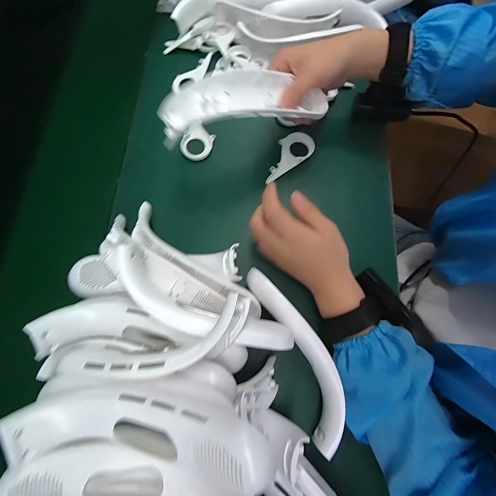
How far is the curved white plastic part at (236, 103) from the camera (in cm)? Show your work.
Edge pixels: (161, 121), (320, 89)
True size ≈ 18.7 cm
Size in the image = √((320 - 161)² + (121 - 89)²) = 162 px
Focal length ≈ 270 px
Distance = focal length · true size / size in the image = 270 · 18.7 / 162 = 31.2 cm
